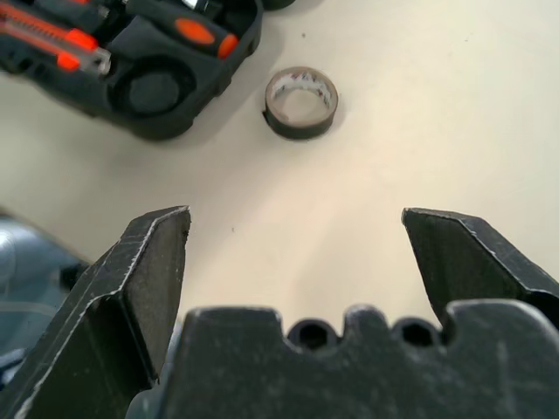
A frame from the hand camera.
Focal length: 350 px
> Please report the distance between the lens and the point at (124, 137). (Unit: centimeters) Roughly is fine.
The camera is 24 centimeters from the point at (124, 137).
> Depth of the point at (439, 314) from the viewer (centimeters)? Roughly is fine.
Estimated at 9 centimeters.
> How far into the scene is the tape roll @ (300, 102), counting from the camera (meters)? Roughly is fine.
Roughly 0.24 meters from the viewpoint.
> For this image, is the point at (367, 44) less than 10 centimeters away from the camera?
nope
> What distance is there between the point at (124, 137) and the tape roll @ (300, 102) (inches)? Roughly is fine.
About 5 inches apart.
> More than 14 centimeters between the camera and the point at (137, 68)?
yep
